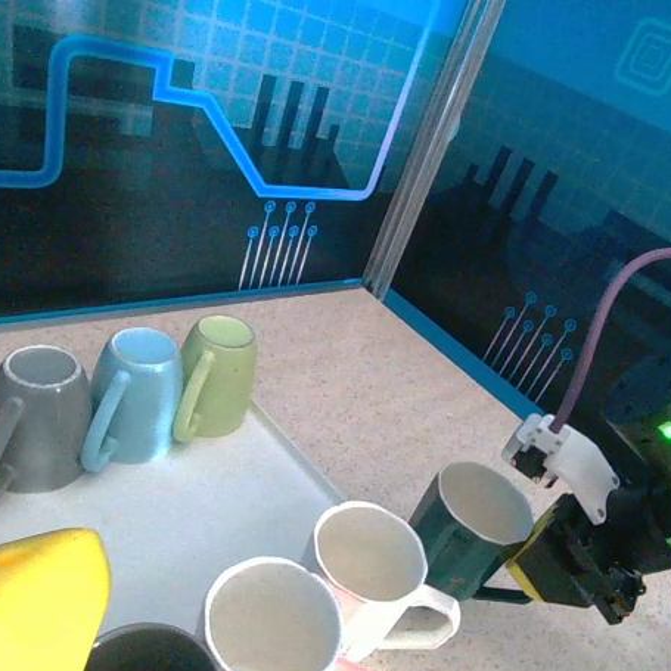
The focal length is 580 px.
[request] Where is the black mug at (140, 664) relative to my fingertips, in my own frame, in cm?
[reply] 13.5 centimeters to the left; 21.8 centimeters down; 12.8 centimeters forward
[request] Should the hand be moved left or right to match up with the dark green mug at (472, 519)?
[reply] right
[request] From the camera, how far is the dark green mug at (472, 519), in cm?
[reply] 44.8 centimeters
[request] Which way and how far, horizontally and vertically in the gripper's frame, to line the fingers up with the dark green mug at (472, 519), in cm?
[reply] 6.5 centimeters to the right; 24.7 centimeters down
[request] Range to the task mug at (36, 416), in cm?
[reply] 42.3 centimeters
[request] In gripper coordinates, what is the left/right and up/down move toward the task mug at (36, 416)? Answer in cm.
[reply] 26.4 centimeters to the left; 16.1 centimeters down
